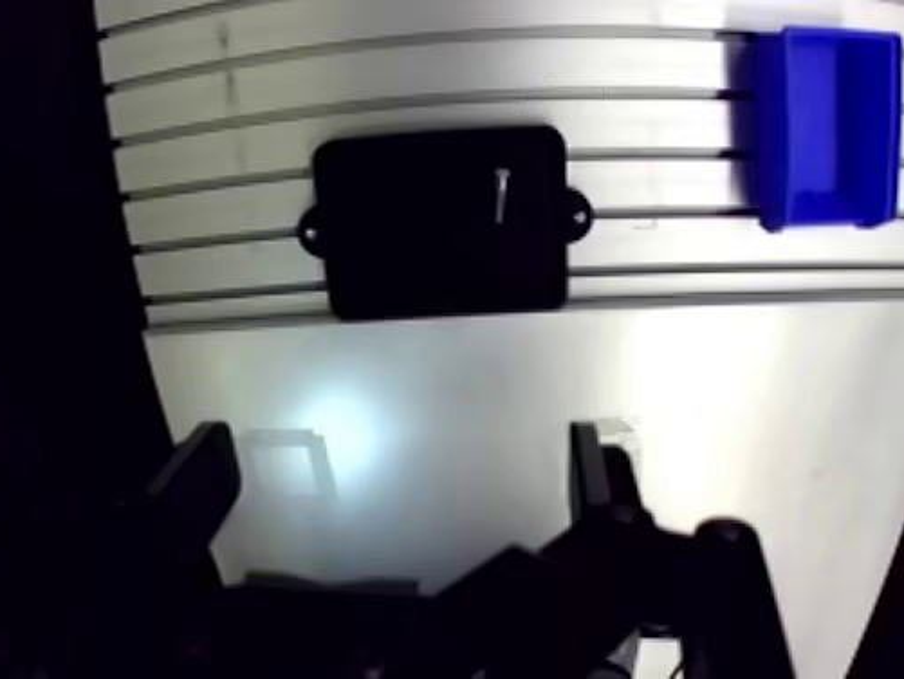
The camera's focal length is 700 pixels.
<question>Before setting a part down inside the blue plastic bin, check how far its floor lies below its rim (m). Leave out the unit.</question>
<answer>0.073</answer>
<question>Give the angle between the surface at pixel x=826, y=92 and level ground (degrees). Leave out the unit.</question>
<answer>2</answer>
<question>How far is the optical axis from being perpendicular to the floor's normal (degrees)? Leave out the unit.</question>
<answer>68</answer>
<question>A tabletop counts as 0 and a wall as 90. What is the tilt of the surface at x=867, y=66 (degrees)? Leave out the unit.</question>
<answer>85</answer>
